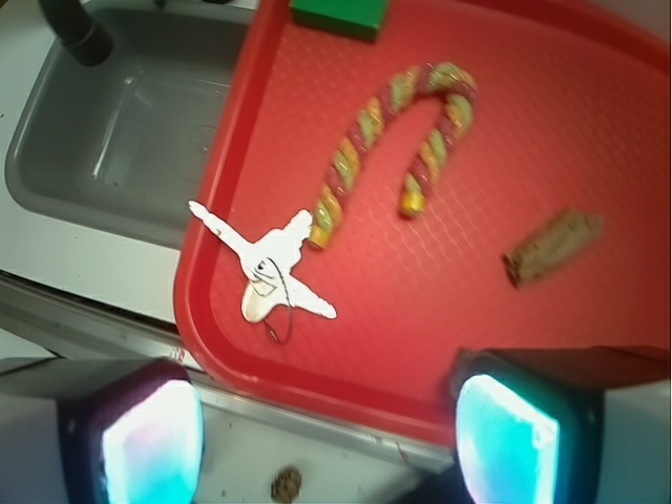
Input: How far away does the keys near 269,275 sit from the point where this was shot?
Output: About 20.9 centimeters from the camera.
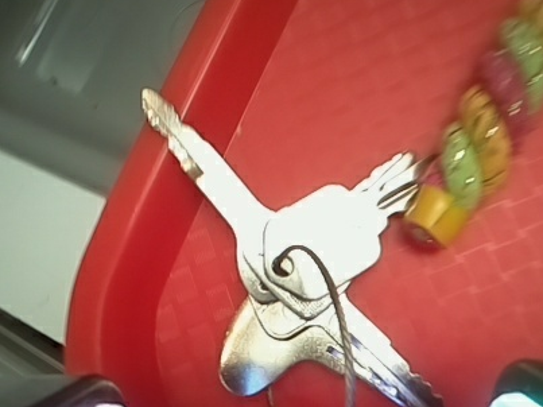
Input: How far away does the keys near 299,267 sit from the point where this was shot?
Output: About 10.9 centimeters from the camera.
